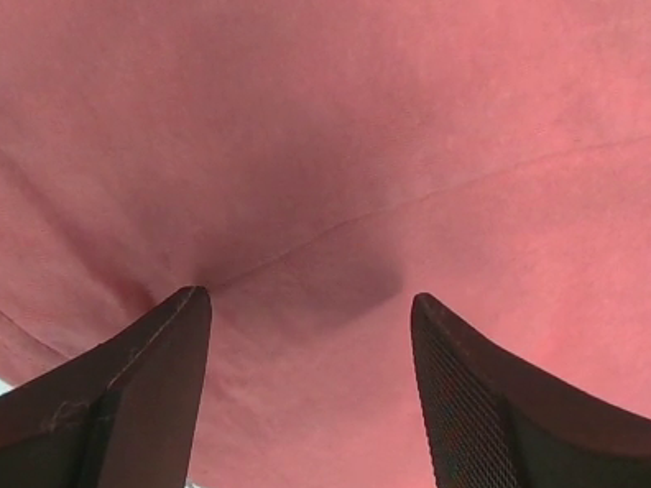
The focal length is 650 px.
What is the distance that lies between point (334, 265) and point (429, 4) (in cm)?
6.4

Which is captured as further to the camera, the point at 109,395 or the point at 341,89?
the point at 341,89

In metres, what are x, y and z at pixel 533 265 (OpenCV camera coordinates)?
(0.052, 0.005, 0.162)

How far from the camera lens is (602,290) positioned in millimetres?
169

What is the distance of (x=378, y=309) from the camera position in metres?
0.166

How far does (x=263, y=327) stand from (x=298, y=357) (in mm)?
14

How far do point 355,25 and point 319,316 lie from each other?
7.5 centimetres

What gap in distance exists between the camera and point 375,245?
0.153 meters

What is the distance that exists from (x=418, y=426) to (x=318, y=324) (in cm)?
5.4

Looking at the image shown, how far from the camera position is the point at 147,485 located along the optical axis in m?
0.099

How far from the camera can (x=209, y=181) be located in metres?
0.139

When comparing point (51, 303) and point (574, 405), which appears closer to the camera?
point (574, 405)

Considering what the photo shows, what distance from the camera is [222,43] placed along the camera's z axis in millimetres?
121

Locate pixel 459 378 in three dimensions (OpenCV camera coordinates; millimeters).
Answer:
(21, 21, 100)

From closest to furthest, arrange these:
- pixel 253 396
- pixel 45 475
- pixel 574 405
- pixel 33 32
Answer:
pixel 45 475 → pixel 574 405 → pixel 33 32 → pixel 253 396

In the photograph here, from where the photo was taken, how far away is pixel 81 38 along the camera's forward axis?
11.8 centimetres

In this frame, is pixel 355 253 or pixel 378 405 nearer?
pixel 355 253

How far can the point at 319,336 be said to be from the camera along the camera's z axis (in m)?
0.170

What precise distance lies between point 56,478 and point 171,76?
81mm

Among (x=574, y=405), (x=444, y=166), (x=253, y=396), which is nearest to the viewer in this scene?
(x=574, y=405)

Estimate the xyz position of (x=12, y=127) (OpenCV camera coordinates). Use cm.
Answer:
(-6.3, -2.3, 12.7)

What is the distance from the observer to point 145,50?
12.0cm

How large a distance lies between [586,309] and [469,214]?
0.049 meters
